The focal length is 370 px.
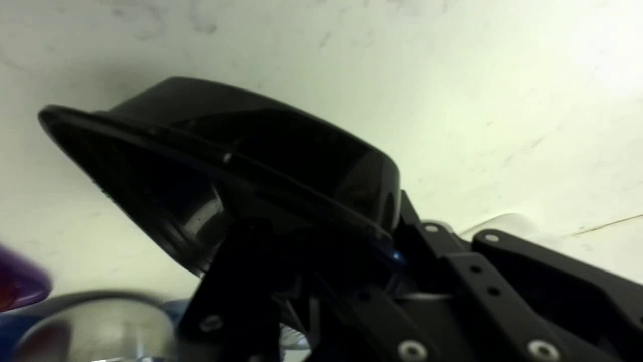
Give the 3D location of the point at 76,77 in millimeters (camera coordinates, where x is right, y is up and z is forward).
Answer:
(-142, 60, 212)

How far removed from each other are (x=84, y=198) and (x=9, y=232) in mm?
75

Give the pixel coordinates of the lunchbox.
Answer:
[301,146]

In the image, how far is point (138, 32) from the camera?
0.655 feet

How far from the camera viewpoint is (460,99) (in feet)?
1.007

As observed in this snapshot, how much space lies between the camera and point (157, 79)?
0.737 feet

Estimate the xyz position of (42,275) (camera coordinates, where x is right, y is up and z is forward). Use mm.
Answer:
(-279, -93, 367)

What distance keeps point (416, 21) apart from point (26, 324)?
50.1cm

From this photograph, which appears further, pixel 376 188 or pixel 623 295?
pixel 376 188

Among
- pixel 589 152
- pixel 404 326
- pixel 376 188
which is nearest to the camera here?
pixel 404 326

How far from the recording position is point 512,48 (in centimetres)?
27.3

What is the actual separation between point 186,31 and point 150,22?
0.018 metres

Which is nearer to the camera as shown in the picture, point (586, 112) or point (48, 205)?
point (48, 205)

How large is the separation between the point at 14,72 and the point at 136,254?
232 millimetres

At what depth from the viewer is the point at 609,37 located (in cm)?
28.9

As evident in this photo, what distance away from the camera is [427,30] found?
0.797 ft

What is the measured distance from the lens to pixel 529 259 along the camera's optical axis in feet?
0.362

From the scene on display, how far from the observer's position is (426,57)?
10.28 inches
